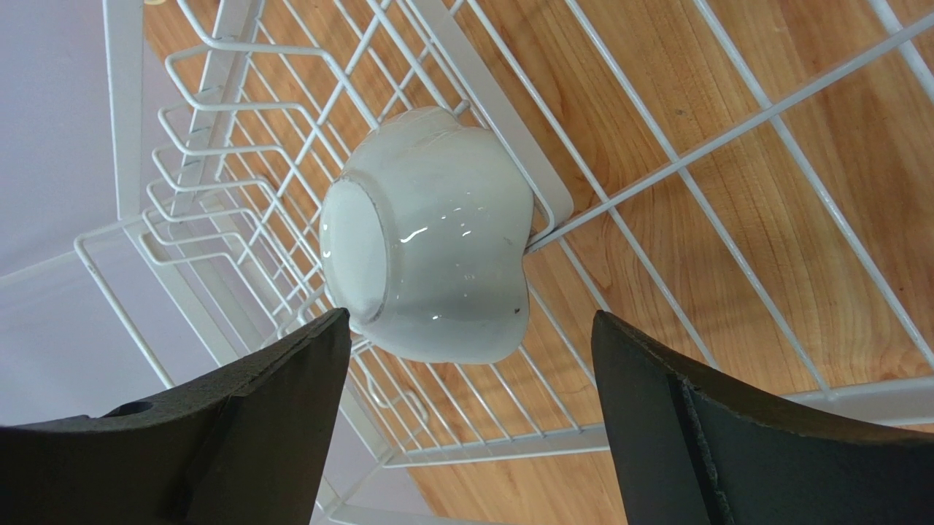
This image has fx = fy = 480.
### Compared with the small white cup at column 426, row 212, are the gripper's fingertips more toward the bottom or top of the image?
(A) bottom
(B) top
A

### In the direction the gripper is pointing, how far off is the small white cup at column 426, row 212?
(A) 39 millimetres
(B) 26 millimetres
B

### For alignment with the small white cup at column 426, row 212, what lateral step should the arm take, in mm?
14 millimetres to the left

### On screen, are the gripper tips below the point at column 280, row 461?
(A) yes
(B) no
B

